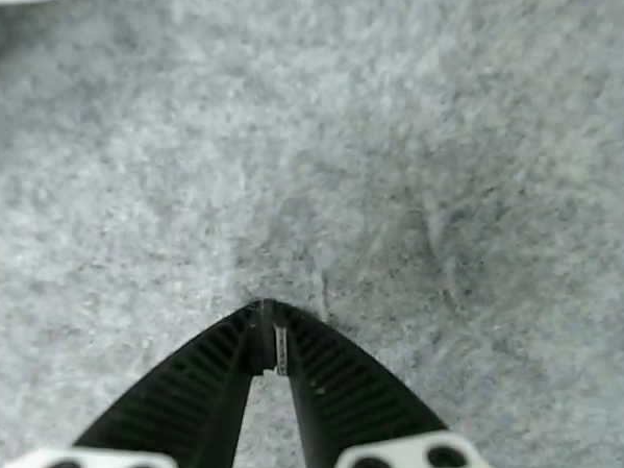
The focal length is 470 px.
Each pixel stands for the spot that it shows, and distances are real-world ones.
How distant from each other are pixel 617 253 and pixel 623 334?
2.4 centimetres

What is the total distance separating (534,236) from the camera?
0.110 metres

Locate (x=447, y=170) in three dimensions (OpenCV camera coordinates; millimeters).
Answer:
(29, -14, 103)

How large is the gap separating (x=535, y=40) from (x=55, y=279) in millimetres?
115

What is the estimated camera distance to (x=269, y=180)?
0.334 feet

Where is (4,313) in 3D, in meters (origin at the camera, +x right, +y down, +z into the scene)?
(-0.075, 0.019, 0.114)

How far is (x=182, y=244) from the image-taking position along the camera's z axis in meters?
0.107

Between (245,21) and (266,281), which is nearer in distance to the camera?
(245,21)

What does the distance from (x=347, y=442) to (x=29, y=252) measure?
0.268 feet

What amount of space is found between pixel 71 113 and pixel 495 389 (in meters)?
0.121

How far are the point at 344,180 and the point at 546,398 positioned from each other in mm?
82

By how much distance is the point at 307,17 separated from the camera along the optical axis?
0.293 feet

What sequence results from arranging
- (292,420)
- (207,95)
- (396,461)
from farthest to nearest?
(292,420), (207,95), (396,461)

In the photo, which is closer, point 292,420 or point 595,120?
point 595,120

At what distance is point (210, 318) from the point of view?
0.115 meters

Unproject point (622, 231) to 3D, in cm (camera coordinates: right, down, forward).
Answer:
(7.0, 0.0, 11.0)

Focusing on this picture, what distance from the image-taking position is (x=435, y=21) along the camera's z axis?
91 mm

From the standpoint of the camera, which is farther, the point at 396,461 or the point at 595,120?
the point at 595,120

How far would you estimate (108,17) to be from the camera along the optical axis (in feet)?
0.288

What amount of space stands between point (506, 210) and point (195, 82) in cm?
7.2

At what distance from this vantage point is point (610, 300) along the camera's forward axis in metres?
0.118

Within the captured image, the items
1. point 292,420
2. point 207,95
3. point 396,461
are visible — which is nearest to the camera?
point 396,461

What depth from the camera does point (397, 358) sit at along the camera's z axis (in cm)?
12.3
